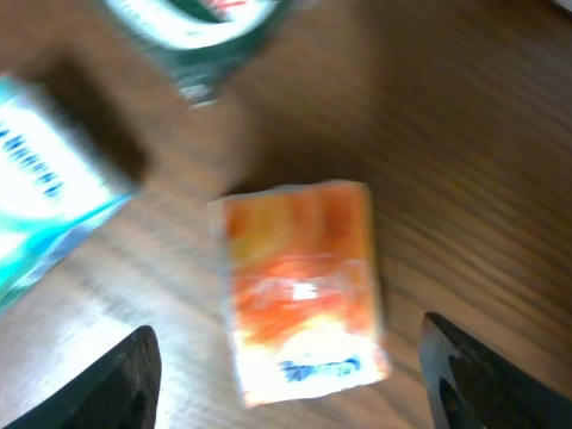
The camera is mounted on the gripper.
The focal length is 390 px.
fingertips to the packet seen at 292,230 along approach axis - 0.043 meters
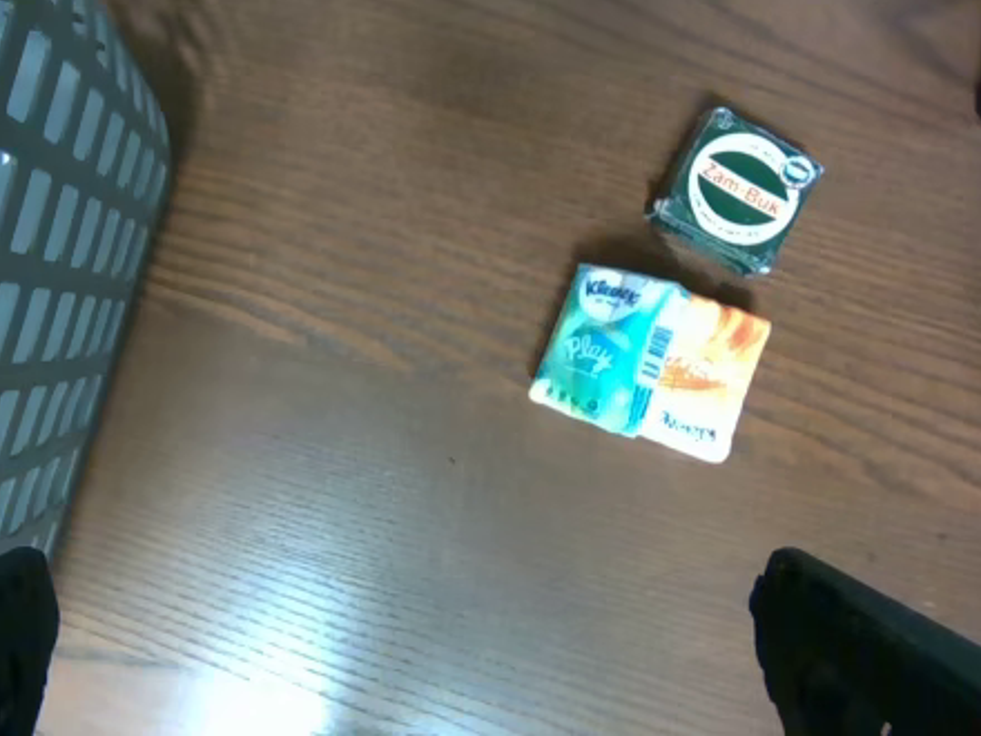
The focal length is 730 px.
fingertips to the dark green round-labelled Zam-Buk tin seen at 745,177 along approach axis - 0.288 meters
